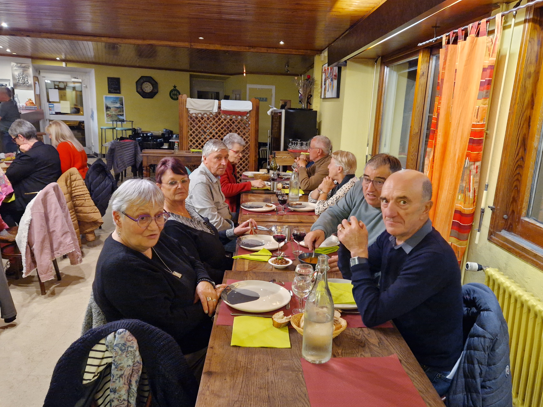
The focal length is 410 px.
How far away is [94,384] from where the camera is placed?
3.49ft

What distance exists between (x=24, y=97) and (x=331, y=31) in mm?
9088

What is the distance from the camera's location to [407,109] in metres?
4.42

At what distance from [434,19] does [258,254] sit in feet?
6.58

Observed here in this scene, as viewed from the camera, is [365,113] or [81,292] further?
[365,113]

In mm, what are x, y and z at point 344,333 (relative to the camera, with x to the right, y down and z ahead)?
(253, 454, 1396)

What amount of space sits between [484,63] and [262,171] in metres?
3.75

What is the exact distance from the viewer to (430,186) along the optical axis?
1536 mm

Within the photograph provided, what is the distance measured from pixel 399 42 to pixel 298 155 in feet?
8.20

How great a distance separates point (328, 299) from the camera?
1.25 metres

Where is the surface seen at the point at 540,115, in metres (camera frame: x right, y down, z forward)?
(1.43, -0.47, 2.14)

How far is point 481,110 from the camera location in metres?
2.29

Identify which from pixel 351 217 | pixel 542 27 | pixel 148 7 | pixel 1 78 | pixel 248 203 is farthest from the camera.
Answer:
pixel 1 78

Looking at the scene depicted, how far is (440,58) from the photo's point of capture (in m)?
2.78

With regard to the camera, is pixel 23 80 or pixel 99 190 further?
pixel 23 80

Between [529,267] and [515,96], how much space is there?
916mm

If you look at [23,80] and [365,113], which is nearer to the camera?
[365,113]

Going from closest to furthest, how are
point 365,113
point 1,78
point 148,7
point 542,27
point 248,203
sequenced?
point 542,27, point 248,203, point 148,7, point 365,113, point 1,78

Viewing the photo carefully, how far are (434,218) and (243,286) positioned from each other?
1554 mm

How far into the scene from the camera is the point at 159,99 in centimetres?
1204

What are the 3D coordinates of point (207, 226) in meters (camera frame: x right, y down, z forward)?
(-0.40, 0.15, 2.54)

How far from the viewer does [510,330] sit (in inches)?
79.3

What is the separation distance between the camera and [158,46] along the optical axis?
6.99 meters
